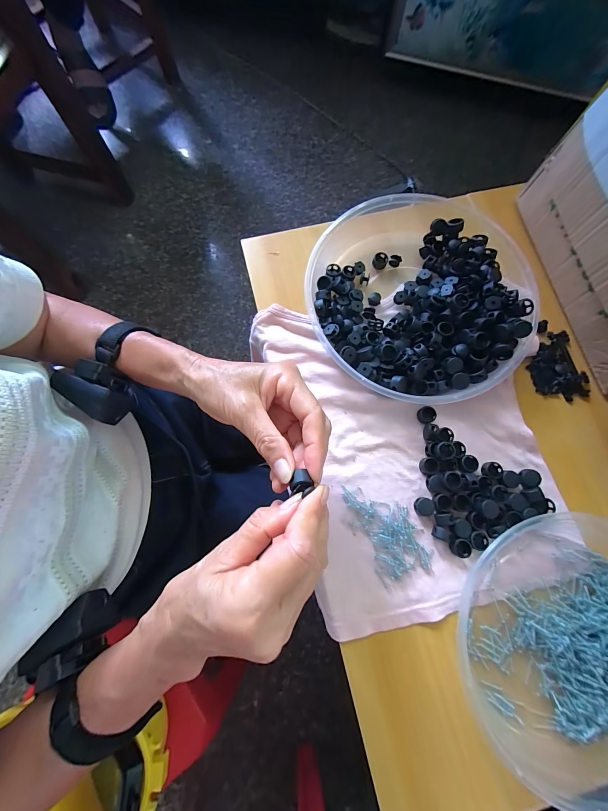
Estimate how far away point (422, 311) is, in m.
0.301
